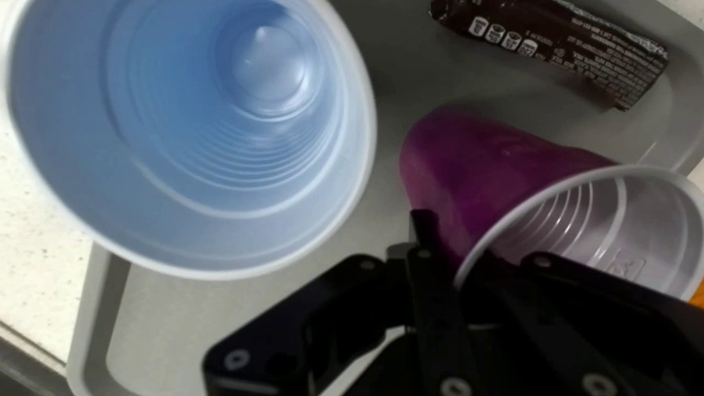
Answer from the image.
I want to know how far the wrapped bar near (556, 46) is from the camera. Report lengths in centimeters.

18.7

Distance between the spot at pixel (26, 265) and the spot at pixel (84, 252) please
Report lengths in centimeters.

4.1

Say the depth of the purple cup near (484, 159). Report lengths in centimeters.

14.4

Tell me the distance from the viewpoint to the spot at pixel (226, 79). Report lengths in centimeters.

20.7

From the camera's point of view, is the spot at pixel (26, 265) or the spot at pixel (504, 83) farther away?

spot at pixel (26, 265)

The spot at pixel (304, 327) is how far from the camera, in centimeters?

9.6

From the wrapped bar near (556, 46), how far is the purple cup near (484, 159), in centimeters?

8.5

